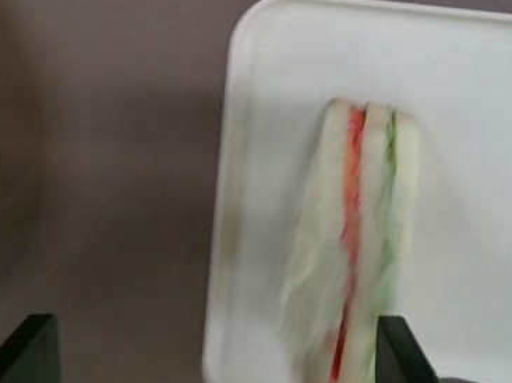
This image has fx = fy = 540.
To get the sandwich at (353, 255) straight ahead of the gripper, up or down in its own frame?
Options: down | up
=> down
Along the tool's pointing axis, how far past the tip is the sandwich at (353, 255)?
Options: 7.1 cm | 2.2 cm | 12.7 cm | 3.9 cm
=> 12.7 cm
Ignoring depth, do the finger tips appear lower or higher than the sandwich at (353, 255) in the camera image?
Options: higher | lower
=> lower
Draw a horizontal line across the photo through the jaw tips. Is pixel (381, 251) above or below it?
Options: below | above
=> above
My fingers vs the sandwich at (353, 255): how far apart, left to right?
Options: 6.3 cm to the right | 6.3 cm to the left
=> 6.3 cm to the right
